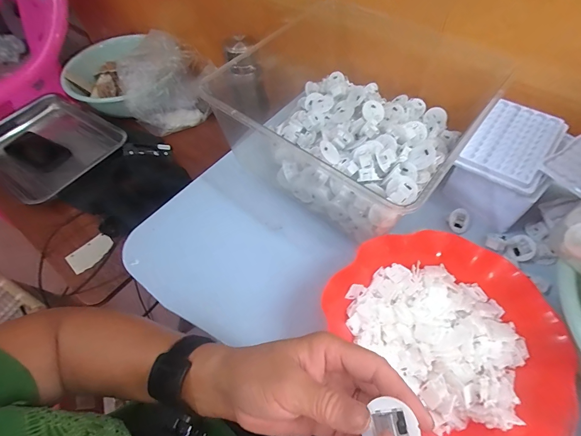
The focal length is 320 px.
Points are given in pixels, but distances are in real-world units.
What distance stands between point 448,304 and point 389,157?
175mm

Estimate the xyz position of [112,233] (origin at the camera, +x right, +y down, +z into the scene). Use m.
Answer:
(-0.360, 0.031, 0.654)

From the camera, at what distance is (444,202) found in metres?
0.47

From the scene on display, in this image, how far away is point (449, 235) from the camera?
370mm

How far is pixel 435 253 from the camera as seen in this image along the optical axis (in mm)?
380

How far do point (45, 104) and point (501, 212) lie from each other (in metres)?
1.05

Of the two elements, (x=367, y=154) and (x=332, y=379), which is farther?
(x=367, y=154)

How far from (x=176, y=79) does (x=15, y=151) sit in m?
0.45

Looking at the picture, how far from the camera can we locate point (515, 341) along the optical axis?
0.33m

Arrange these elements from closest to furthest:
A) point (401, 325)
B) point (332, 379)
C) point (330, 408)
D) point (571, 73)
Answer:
point (330, 408), point (332, 379), point (401, 325), point (571, 73)

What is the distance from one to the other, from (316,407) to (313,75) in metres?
0.63

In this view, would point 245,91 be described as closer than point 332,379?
No

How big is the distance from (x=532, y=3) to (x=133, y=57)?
0.77m

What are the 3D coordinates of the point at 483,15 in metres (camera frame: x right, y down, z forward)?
(0.256, -0.269, 0.430)

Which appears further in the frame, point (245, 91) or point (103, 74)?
point (103, 74)

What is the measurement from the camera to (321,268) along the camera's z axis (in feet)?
1.43

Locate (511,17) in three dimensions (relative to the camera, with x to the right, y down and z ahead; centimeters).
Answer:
(28.2, -25.5, 41.3)

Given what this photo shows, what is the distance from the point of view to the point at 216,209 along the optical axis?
1.557ft

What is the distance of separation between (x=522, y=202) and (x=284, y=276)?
0.31 metres

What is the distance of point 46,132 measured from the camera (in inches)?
32.44

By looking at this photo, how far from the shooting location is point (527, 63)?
42.8 cm

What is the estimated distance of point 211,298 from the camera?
43.2 cm

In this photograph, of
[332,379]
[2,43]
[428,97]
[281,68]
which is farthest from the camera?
[2,43]
